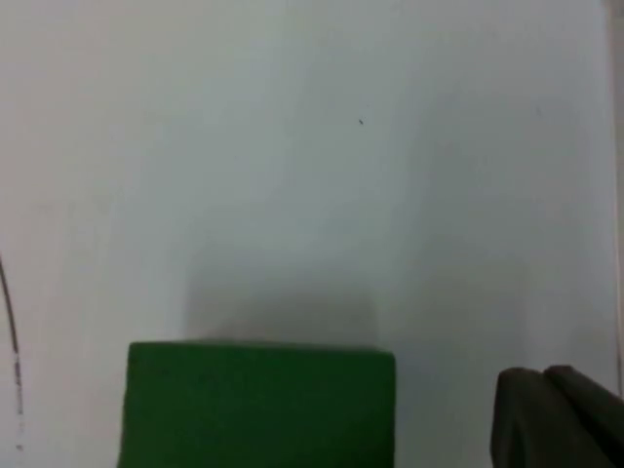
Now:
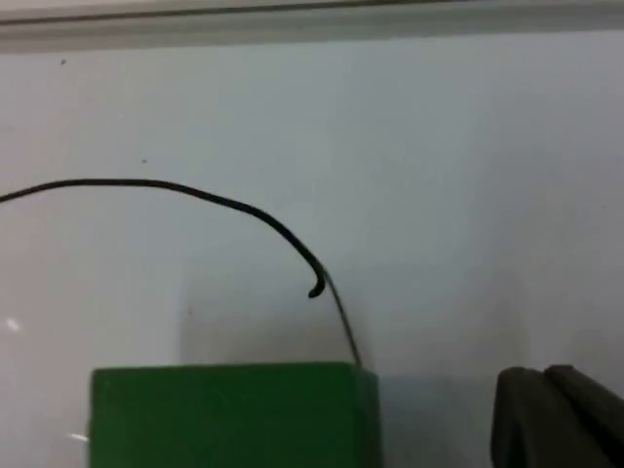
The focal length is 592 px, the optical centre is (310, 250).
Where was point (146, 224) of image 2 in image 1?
out of view
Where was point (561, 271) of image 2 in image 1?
[205, 213]
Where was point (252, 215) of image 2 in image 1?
out of view
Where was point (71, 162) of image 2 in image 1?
out of view
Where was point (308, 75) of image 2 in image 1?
out of view
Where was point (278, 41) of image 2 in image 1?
out of view
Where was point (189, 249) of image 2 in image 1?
out of view
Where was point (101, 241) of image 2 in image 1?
out of view
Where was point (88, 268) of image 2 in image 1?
out of view
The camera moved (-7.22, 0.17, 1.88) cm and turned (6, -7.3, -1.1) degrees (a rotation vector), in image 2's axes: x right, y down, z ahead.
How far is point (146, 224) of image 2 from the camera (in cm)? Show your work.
Match in image 1: out of view, so can't triangulate
Depth by eye ≈ 18.0 cm
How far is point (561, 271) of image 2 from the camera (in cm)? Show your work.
Match in image 1: (205, 213)
Lens distortion: small
Corrected for the turn = (205, 213) rotated by (-6, 7.3, 1.1) degrees = (282, 274)
Disparity in x = 282 − 561 = -279 px
Pixels from centre = 282 − 310 = -28 px
Depth = (focal length × move right − pixels from centre × move ahead) ÷ disparity = (592 × (-7.22) − (-28) × 1.88) ÷ (-279) = (-4274.24 − (-52.64)) ÷ (-279) = -4221.6 ÷ (-279) = 15.1 cm
